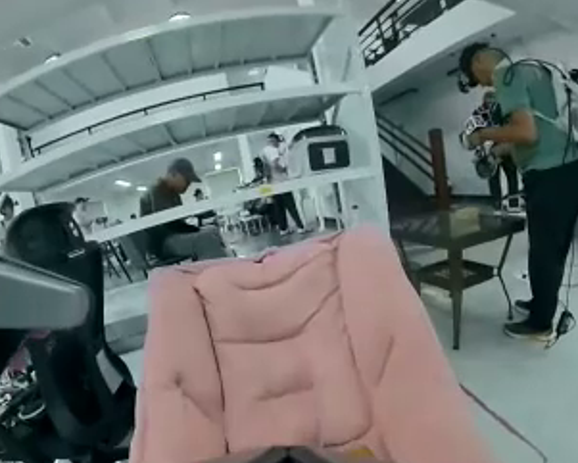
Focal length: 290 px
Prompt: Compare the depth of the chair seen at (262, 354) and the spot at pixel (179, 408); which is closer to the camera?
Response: The spot at pixel (179, 408).

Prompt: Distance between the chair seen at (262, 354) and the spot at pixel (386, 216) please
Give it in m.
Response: 1.093 m.

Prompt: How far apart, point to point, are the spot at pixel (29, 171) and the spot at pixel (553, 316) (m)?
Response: 2.807 m.

